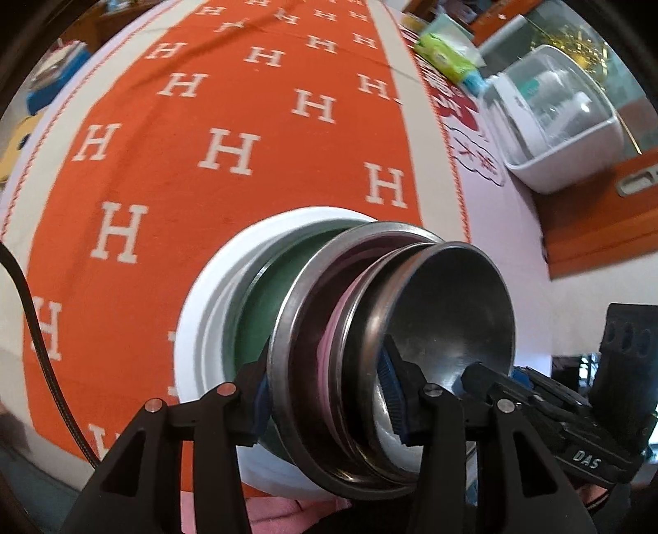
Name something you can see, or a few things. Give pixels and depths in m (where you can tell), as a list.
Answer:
- white plate [214, 296]: 0.138 m
- white lidded container [551, 123]
- green packet [444, 58]
- green bowl [263, 296]: 0.142 m
- pink bowl [324, 361]
- black cable [37, 329]

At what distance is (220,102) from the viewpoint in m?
0.180

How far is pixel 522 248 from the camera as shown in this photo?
319 mm

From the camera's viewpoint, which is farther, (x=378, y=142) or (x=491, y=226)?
(x=491, y=226)

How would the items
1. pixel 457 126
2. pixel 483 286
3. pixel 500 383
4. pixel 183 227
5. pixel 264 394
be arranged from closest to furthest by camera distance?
pixel 264 394
pixel 500 383
pixel 483 286
pixel 183 227
pixel 457 126

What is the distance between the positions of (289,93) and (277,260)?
194mm

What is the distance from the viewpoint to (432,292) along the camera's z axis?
0.428ft

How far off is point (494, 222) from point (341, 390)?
334 millimetres

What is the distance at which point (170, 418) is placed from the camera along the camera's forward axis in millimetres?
63

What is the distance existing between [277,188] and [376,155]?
0.112 meters

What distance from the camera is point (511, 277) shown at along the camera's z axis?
287mm

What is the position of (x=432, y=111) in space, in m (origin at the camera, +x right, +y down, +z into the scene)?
(0.158, -0.253, 0.298)

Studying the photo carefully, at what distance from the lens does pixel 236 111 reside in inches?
7.29

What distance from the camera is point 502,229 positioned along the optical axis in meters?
0.300

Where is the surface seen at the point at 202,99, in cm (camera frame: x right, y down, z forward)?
(-11.9, -17.1, 17.4)

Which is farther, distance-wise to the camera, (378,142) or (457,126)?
(457,126)

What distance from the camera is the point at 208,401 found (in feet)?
0.215

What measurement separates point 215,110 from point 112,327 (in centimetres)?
19.9
